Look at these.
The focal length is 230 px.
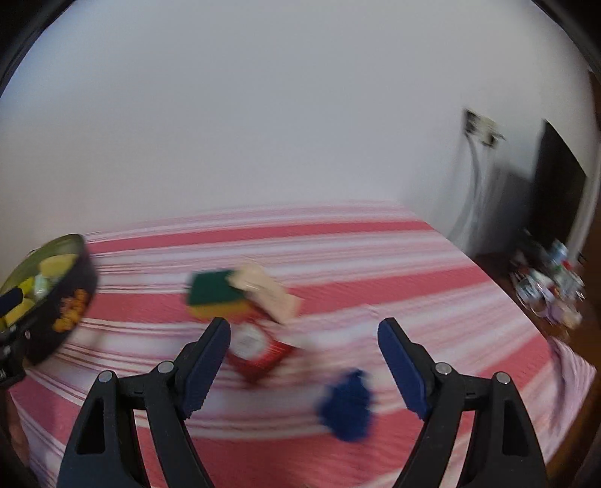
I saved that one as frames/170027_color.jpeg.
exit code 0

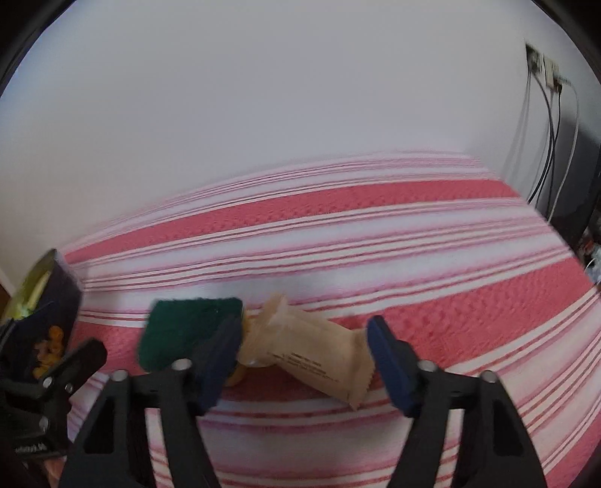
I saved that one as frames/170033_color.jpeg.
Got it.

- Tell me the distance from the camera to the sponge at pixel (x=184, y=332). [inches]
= 5.1
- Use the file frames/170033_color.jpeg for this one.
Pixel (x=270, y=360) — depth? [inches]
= 4.5
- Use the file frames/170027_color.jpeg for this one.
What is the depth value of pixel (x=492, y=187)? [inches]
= 21.9
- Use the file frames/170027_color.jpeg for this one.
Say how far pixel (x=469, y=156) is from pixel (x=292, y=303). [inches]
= 25.6
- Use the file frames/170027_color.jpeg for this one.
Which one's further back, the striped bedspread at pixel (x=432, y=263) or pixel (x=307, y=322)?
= striped bedspread at pixel (x=432, y=263)
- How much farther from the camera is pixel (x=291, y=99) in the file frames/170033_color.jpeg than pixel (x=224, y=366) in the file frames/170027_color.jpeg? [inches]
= 4.1
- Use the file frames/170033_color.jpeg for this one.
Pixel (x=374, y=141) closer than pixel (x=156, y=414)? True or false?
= False.
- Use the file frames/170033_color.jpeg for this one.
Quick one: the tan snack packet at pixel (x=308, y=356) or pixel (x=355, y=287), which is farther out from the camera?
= pixel (x=355, y=287)
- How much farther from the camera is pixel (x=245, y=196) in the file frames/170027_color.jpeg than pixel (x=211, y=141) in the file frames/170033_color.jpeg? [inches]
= 6.4
